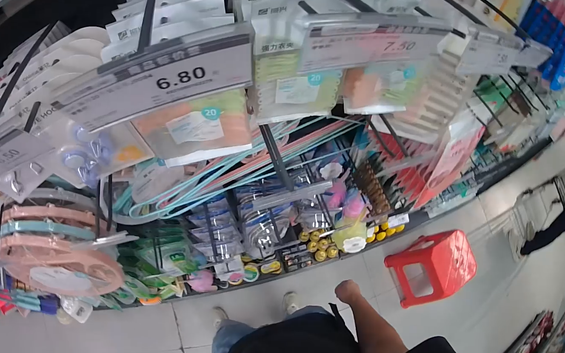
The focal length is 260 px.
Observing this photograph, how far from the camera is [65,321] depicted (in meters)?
0.966

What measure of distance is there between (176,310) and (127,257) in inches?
32.40

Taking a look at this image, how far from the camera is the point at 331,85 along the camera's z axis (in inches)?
11.37

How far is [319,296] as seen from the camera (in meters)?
1.410

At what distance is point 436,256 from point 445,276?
0.419ft

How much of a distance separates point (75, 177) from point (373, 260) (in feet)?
5.195

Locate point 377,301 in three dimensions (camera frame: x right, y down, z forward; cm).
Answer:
(63.4, 79.6, 147.0)

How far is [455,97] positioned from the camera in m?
0.362

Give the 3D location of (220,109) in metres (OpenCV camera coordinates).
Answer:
(-0.059, -0.065, 0.243)

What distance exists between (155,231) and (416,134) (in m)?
0.766

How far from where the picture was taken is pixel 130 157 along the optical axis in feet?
0.944

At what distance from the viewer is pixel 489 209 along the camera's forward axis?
172.3cm

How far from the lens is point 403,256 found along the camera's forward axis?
1459 mm

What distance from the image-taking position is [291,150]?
70.1cm

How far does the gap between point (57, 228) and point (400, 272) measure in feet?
5.274

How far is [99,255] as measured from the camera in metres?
0.418

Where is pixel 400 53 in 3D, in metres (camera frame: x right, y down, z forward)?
(0.078, -0.078, 0.141)
